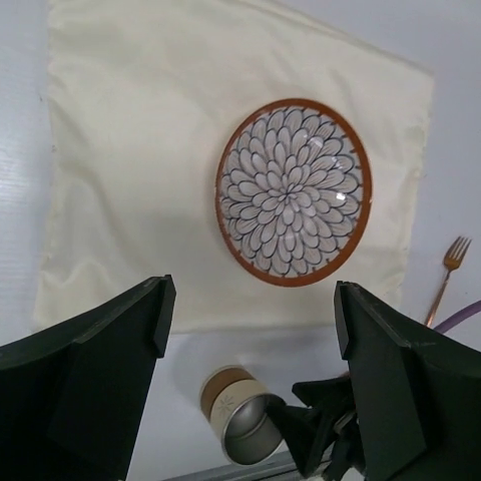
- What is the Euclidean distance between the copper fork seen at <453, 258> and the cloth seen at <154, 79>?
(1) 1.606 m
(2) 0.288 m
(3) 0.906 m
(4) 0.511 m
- (4) 0.511 m
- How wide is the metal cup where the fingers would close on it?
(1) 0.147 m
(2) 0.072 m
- (2) 0.072 m
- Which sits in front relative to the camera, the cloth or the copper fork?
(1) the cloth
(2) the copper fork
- (1) the cloth
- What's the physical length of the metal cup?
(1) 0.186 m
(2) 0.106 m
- (2) 0.106 m
